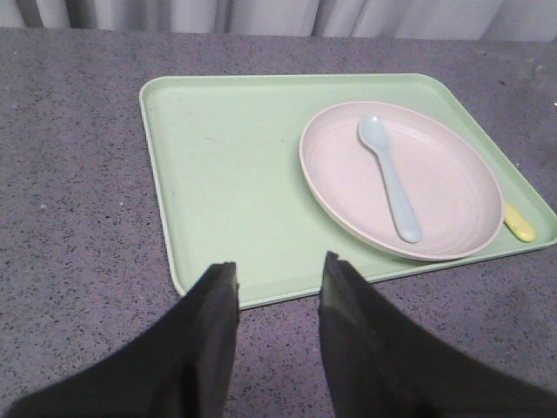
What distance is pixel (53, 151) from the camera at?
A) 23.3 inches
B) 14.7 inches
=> B
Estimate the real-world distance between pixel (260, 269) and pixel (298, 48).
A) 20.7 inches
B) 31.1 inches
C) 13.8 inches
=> C
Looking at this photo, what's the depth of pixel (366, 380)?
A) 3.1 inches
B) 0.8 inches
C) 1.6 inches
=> A
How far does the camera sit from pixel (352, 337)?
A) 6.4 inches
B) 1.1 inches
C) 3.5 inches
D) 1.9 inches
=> C
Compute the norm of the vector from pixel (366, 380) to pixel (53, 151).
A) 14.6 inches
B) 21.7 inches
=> A
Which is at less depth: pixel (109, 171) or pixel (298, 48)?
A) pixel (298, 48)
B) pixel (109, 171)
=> B
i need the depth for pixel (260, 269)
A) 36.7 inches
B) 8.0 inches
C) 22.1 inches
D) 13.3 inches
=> D
